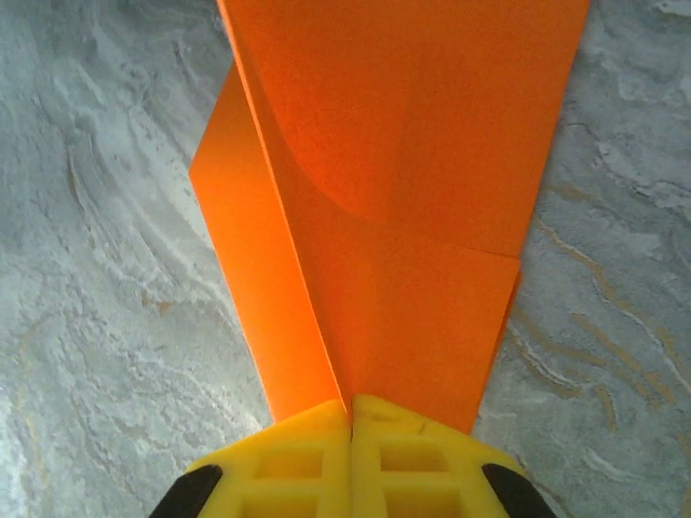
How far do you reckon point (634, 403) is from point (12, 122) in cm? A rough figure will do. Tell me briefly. It's about 22 centimeters.
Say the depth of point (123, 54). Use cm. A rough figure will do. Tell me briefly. Point (123, 54) sits about 15 centimeters away.
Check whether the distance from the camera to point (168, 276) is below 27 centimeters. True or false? True
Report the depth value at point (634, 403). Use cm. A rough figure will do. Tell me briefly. Close to 8 centimeters.
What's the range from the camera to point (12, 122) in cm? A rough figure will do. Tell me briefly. I'd estimate 16 centimeters.
